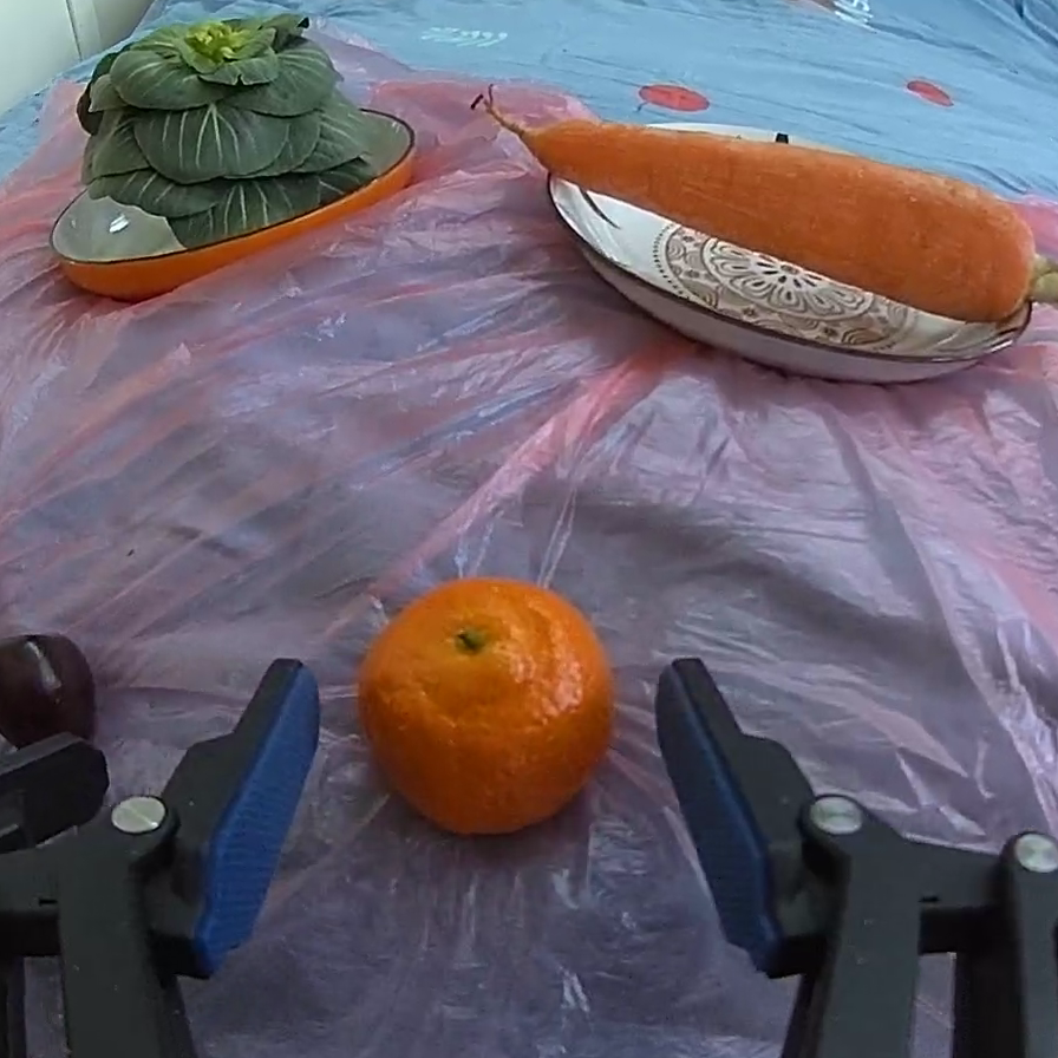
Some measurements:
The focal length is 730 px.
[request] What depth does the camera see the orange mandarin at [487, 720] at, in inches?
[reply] 4.2 in
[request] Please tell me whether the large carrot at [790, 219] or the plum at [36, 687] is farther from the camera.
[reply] the large carrot
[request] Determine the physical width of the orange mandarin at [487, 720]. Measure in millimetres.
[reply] 42 mm
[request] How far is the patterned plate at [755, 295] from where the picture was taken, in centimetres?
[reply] 21.9 cm
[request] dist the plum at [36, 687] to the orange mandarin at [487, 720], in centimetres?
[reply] 9.3 cm
